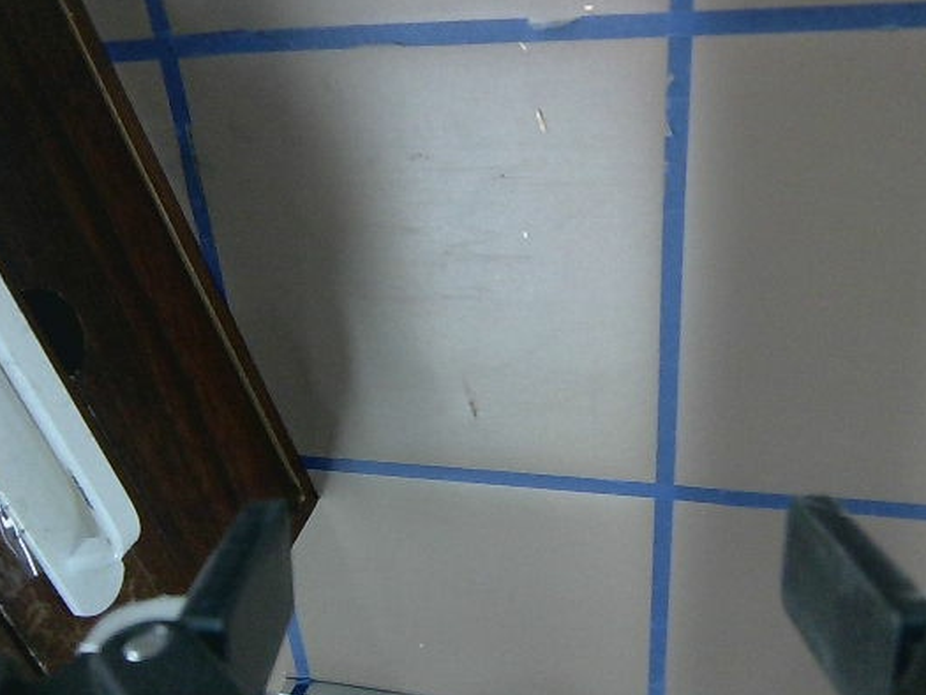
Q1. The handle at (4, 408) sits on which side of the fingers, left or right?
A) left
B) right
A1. A

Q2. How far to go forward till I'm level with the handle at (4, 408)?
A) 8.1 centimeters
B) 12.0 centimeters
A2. B

